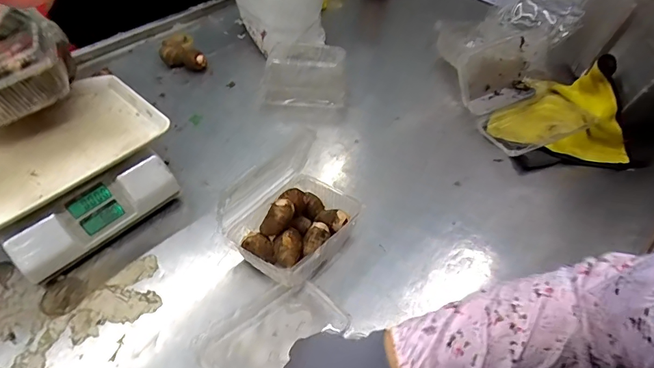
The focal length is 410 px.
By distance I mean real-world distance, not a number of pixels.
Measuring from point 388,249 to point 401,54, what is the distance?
833 mm

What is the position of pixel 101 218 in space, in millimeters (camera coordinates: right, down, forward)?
(-326, 50, 601)

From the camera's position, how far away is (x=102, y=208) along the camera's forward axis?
0.600m

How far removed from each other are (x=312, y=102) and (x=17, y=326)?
1.941ft

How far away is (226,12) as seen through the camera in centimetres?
108.2

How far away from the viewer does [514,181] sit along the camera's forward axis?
0.724 meters

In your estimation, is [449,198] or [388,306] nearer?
[388,306]

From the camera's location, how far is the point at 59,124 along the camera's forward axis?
0.639 metres

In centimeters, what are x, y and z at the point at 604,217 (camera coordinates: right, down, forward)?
(44.5, 5.4, 66.3)

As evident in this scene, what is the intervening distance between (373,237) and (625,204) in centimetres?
42.1

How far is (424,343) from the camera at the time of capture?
0.363m

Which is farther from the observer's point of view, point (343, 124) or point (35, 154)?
point (343, 124)

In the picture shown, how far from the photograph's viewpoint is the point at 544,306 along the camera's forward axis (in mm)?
360

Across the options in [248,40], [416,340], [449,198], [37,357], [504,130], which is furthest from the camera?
[248,40]

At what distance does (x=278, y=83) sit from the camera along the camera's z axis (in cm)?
82.2

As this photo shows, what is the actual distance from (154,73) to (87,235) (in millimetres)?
456

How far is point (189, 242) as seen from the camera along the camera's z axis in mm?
636

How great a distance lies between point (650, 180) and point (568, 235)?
0.201m

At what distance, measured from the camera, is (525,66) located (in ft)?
2.677

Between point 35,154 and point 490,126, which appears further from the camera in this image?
point 490,126

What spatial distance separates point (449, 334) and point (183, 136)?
613 millimetres

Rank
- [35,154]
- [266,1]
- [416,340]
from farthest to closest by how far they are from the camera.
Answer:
[266,1]
[35,154]
[416,340]

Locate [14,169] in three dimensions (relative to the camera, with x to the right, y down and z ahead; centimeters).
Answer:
(-42.5, -1.9, 56.6)
